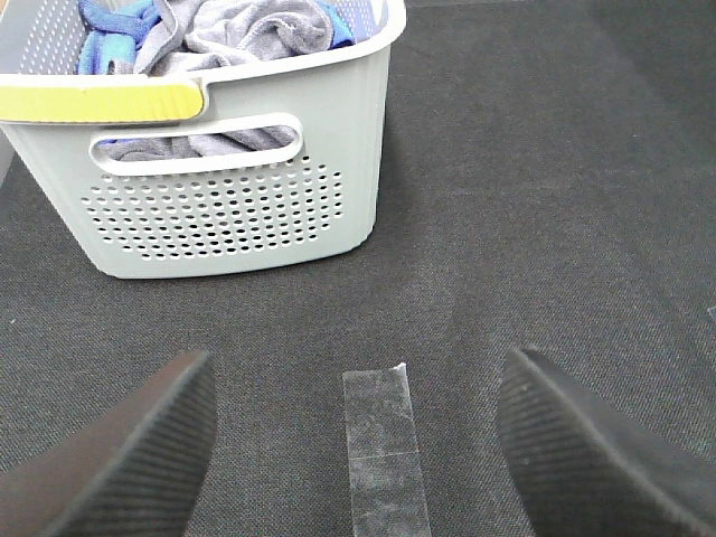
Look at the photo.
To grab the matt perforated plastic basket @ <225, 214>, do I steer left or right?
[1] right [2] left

2

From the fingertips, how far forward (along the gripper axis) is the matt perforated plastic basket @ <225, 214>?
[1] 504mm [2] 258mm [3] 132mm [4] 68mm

2

